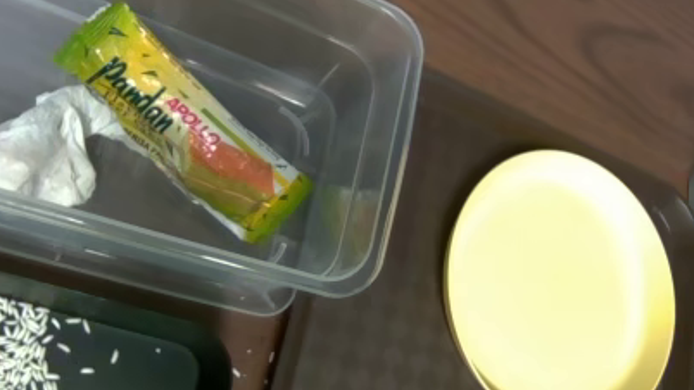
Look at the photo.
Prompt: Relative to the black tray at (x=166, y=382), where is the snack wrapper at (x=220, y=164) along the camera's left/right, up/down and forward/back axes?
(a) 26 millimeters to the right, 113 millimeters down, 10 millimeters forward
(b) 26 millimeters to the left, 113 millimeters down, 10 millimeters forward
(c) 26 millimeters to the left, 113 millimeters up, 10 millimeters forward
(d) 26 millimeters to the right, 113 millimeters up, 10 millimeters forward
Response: (d) 26 millimeters to the right, 113 millimeters up, 10 millimeters forward

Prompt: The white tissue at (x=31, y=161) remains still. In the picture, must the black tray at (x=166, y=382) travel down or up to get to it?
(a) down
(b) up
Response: (b) up

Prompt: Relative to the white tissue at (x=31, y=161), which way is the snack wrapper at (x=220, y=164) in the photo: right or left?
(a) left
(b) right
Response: (b) right

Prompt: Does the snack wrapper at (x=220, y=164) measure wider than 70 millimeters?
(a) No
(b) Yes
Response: (a) No

